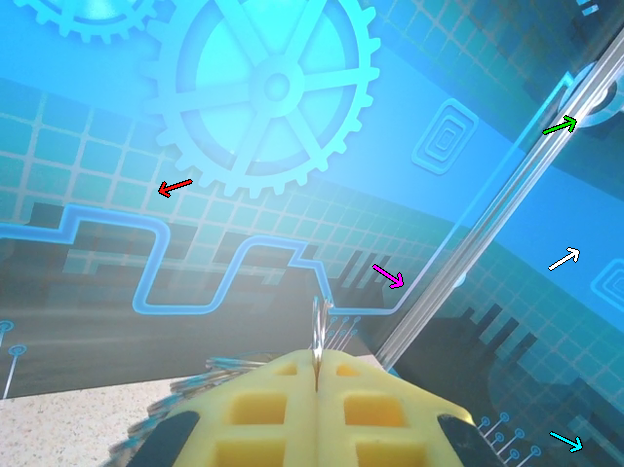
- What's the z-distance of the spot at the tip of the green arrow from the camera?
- About 73.2 centimeters.
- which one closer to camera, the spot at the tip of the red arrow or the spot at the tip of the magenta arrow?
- Looks like the spot at the tip of the red arrow.
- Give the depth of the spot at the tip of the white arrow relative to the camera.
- Looks like 71.9 centimeters.
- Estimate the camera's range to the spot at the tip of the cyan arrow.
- Approximately 68.0 centimeters.
